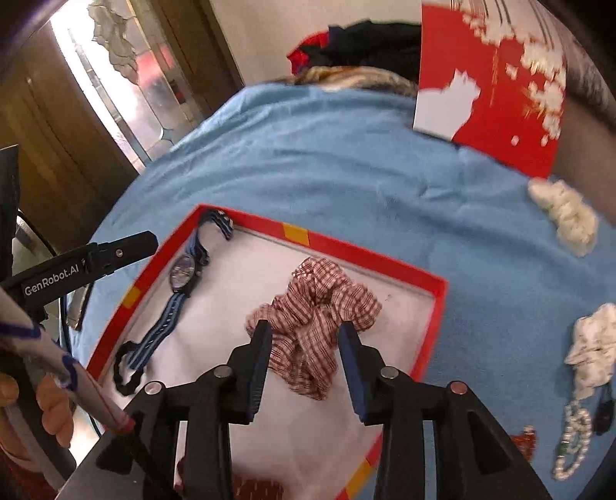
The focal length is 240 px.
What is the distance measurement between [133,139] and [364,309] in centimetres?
90.5

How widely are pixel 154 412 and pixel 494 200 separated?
1.064ft

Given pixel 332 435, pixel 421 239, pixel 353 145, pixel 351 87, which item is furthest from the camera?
pixel 351 87

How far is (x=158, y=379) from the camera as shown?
165mm

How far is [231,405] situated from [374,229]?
18.5 cm

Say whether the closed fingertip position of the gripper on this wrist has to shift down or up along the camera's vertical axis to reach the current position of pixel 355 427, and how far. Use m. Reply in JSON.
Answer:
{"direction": "down", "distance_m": 0.069}

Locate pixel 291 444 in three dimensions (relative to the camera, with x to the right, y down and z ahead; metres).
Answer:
(-0.009, 0.120, 0.124)

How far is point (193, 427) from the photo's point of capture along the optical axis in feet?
0.164

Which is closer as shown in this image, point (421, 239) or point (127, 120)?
point (421, 239)

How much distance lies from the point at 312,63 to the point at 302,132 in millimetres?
329

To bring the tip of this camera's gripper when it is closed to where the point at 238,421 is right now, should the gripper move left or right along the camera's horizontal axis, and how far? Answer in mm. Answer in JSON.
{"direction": "left", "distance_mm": 24}

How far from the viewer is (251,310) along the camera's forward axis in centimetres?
18.5

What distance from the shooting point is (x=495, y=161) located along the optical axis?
231 millimetres

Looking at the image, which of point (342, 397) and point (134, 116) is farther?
point (134, 116)

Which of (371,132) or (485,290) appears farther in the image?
(371,132)

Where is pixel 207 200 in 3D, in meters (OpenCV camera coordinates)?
(-0.129, -0.087, 0.289)

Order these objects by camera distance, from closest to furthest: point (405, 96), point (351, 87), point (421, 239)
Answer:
point (421, 239) < point (405, 96) < point (351, 87)

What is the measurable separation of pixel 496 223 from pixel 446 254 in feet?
0.243

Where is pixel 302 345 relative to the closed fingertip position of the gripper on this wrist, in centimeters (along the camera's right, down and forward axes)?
(-0.2, 1.1, 0.5)

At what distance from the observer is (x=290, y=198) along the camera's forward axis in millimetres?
251

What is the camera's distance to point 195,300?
203mm

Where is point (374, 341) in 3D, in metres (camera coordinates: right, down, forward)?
(0.048, 0.053, 0.153)

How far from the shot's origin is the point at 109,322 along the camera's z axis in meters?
0.182

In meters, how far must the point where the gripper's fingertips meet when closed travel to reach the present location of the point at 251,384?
0.058

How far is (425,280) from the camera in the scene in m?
0.148

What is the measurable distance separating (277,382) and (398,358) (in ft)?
0.279

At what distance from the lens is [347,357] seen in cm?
9.6
